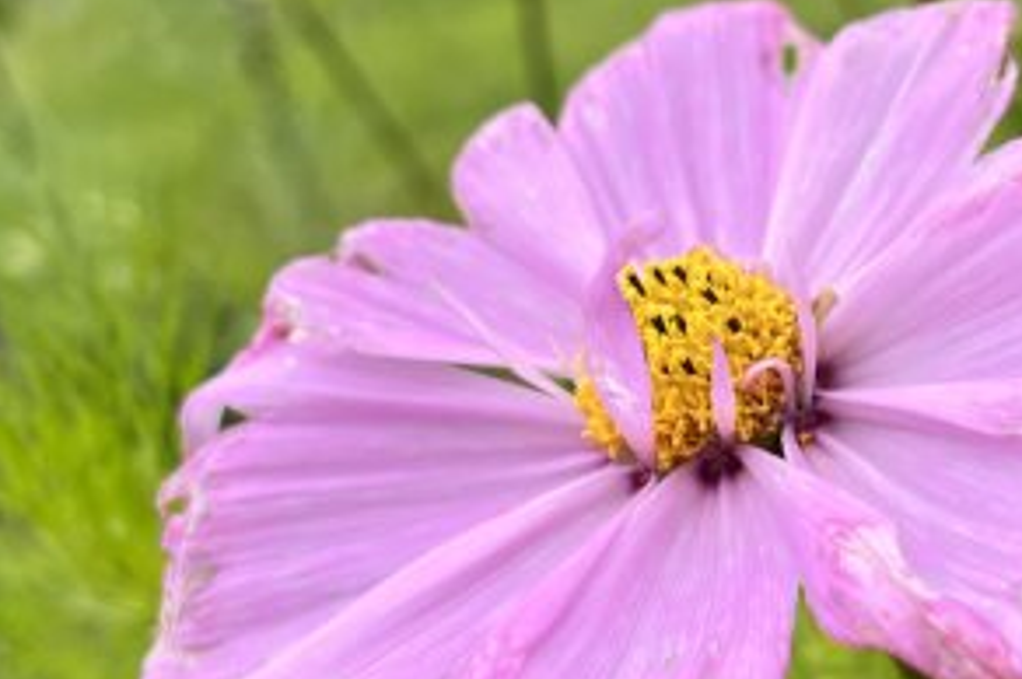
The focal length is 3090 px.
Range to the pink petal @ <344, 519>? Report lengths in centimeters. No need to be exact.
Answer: From the lens, the pink petal @ <344, 519> is about 21 cm away.
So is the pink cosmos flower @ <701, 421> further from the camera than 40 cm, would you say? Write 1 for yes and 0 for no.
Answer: 0
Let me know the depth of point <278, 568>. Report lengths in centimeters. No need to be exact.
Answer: Point <278, 568> sits 20 cm from the camera.
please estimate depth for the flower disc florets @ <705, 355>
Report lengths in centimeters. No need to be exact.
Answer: From where the picture was taken, the flower disc florets @ <705, 355> is about 21 cm away.
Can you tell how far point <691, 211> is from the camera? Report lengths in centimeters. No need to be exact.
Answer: From the lens, point <691, 211> is about 22 cm away.
